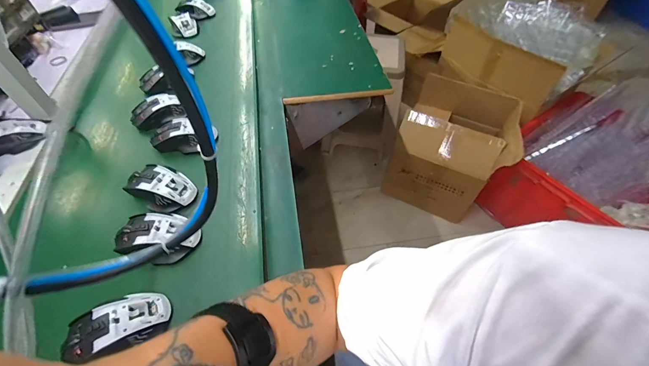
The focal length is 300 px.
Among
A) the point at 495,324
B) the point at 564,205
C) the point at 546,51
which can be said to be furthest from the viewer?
the point at 546,51

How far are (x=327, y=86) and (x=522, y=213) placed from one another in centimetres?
100.3

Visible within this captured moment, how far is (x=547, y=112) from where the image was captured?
1271 mm

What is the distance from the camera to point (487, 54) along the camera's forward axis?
1208 mm

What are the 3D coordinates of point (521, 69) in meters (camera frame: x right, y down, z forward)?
(0.730, -0.421, 1.134)

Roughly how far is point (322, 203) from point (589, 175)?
98.7cm

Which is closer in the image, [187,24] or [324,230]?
[187,24]

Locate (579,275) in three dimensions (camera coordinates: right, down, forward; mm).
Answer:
(125, 46, 150)

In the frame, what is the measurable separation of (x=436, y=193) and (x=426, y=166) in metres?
0.160

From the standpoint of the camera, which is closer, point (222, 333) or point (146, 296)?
point (222, 333)

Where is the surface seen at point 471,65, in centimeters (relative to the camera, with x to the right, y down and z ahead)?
(61.9, -49.5, 128.6)

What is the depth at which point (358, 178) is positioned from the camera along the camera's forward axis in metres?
1.536

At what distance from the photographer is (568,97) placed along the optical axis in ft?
4.248

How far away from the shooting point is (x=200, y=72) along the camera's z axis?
0.786 metres

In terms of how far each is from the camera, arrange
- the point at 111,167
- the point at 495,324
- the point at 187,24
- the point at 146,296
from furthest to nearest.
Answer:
the point at 187,24 > the point at 111,167 > the point at 146,296 > the point at 495,324

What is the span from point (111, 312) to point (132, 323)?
0.094 ft

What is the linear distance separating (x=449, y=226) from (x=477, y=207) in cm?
16.1

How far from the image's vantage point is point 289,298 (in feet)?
0.818

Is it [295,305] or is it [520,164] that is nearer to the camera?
[295,305]

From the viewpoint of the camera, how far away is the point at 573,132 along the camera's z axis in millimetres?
1194

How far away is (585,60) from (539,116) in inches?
11.17

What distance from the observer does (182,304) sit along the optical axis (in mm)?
401

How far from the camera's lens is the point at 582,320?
143 mm
